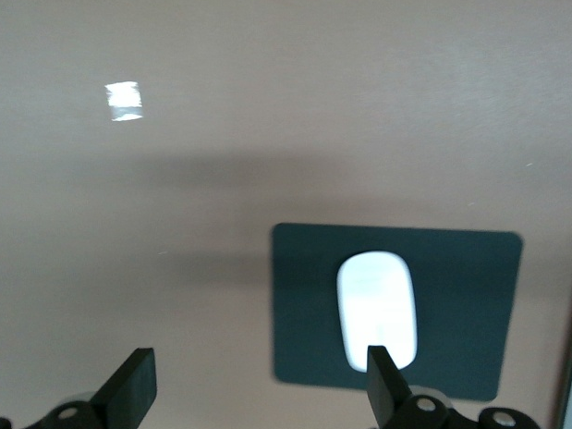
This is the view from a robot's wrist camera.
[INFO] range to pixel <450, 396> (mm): 330
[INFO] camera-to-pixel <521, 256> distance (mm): 292
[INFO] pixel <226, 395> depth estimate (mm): 364
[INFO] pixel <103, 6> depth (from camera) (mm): 290
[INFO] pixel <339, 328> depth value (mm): 330
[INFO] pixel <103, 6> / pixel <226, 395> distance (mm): 372
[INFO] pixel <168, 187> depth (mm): 319
